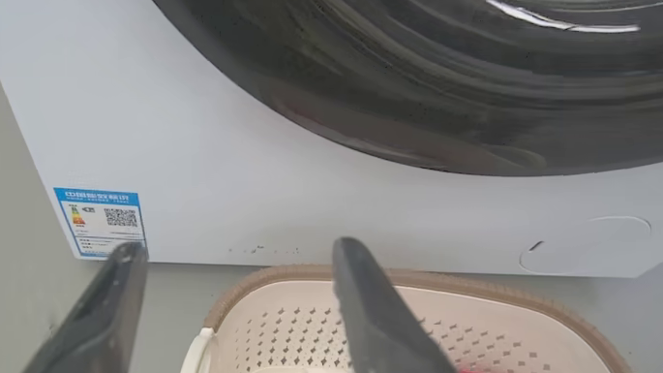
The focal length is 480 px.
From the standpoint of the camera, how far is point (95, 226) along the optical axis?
40.8 centimetres

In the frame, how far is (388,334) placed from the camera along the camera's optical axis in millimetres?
77

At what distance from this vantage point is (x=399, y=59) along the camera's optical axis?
281 mm

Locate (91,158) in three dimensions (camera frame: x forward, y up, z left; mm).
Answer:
(342, 23, 182)

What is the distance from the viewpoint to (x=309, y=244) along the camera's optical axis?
0.46 meters

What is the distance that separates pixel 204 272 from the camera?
1.660 ft

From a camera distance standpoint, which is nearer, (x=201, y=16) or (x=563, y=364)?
(x=201, y=16)

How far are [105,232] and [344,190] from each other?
0.733 ft

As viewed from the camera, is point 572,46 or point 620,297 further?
point 620,297

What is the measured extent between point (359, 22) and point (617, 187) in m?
0.29

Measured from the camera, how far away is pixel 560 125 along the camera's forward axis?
0.32 m

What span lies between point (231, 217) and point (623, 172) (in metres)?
0.32

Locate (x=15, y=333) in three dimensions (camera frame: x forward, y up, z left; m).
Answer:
(0.419, -0.146, 0.313)

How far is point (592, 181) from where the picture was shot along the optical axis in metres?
0.42

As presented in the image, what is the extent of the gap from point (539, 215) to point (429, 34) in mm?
251

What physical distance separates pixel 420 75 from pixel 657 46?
0.13 m

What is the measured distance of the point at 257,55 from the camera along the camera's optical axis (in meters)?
0.26

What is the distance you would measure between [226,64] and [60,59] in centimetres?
11.2

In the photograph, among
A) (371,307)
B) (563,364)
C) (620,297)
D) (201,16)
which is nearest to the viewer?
(371,307)

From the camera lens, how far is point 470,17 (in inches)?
11.01

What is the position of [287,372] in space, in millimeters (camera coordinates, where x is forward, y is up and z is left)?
(440, -176, 40)

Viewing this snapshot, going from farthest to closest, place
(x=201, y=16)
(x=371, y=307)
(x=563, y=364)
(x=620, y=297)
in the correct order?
1. (x=620, y=297)
2. (x=563, y=364)
3. (x=201, y=16)
4. (x=371, y=307)

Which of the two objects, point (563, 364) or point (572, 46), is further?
point (563, 364)
